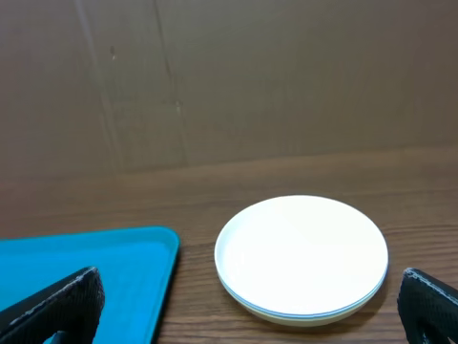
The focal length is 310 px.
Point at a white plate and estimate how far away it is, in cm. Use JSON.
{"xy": [301, 251], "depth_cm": 35.8}
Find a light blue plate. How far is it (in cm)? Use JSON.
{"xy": [0, 271], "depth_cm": 39.7}
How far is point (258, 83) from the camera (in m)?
0.565
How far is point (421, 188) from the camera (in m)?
0.464
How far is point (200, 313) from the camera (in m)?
0.307
